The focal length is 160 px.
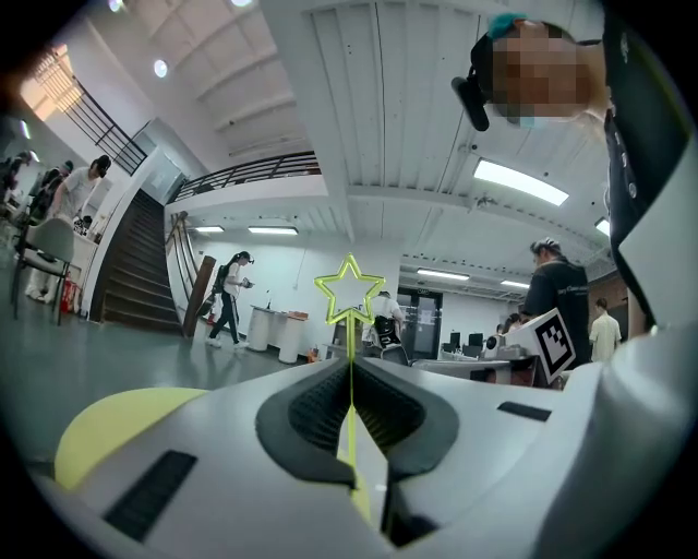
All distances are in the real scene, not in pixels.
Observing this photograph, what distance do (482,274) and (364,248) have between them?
9.655 ft

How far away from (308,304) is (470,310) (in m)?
4.527

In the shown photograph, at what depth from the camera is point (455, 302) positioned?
432.6 cm

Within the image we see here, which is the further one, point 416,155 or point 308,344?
point 308,344

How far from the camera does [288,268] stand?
3.219 m

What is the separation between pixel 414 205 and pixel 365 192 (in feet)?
2.499

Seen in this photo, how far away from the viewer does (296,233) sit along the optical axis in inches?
112.07

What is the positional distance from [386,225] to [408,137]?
156.6 centimetres

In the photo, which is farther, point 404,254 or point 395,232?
point 404,254

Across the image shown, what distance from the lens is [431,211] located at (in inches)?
86.45

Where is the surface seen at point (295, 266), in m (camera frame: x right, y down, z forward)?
(-1.106, -0.240, 3.202)

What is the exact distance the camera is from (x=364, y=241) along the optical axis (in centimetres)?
314.3

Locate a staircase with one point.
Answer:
(136, 262)

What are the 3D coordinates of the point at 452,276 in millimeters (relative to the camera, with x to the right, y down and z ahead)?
(2155, -44, 3164)

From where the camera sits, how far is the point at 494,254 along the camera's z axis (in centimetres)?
275.5

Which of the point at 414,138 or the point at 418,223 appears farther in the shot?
the point at 418,223

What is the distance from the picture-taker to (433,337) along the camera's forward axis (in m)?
4.279

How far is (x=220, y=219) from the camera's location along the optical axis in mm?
3345

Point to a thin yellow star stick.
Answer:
(349, 328)
